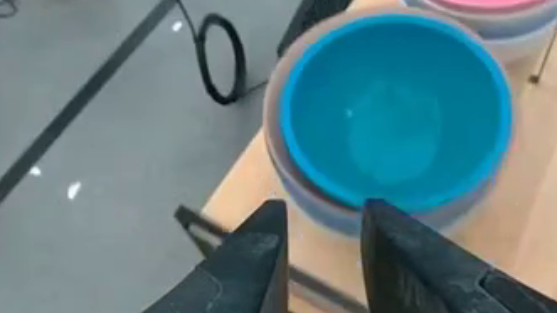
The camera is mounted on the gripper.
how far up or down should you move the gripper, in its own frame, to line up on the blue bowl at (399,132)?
8.1 centimetres down.

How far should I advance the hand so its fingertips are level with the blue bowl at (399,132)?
29.2 centimetres forward.

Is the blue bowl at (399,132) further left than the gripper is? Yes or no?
no

